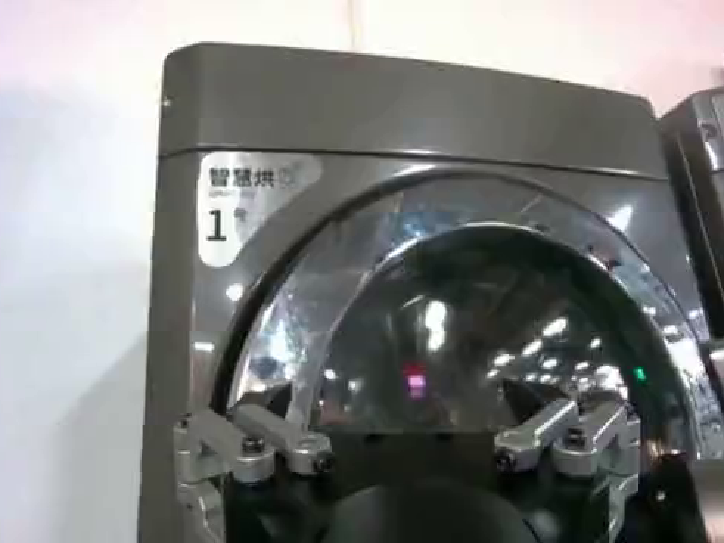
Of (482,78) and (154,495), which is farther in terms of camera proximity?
(482,78)

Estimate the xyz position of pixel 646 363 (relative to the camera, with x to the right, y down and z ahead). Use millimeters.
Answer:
(337, 109, 562)

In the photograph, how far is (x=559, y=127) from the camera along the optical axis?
60.8 centimetres

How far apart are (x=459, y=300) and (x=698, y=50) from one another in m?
1.779

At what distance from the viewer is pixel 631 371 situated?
1.874 ft

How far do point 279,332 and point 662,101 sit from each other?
1715 millimetres

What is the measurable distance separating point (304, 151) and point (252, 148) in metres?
0.053

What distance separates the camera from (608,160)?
2.010 ft

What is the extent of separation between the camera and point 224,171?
1.630 feet

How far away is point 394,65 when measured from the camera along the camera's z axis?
575 mm

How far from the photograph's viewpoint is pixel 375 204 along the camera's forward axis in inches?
20.33

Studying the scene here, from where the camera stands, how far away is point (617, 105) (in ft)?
2.109

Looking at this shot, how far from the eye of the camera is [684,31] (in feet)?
5.604

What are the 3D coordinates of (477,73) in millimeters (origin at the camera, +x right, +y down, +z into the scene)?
(144, -247, 599)

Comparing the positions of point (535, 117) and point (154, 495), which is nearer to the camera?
point (154, 495)

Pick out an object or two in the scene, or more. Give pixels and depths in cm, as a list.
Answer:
- door (466, 325): 56.6 cm

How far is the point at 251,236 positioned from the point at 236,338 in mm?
101
